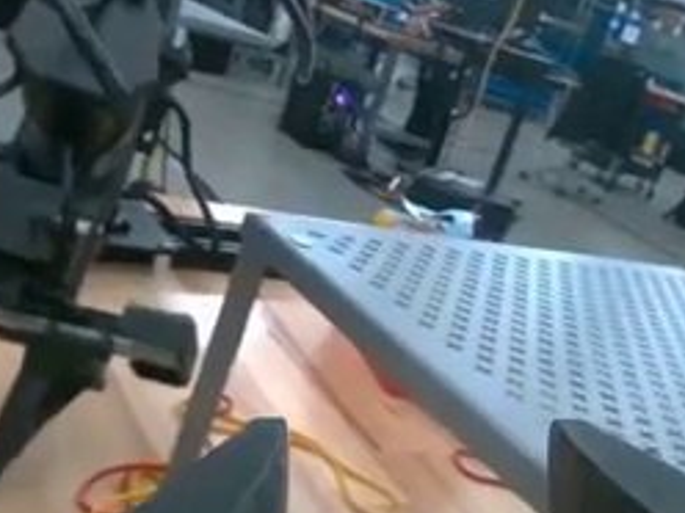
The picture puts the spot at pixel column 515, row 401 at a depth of 27.7 centimetres.
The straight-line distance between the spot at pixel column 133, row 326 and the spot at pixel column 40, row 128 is 10.1 centimetres.
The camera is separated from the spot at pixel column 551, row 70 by 473.5 centimetres.
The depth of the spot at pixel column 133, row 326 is 40.5 centimetres.
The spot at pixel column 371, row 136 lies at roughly 474.5 centimetres from the camera.
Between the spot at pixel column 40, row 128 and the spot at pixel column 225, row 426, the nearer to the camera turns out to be the spot at pixel column 40, row 128.
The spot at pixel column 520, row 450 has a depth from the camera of 24.5 centimetres.
